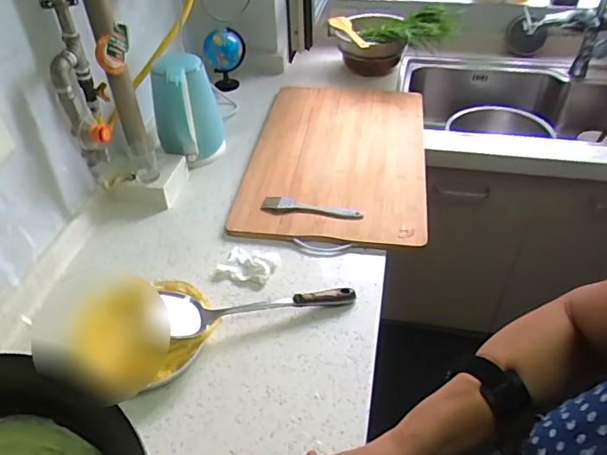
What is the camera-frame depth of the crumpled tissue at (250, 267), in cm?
91.4
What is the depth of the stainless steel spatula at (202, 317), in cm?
80.4
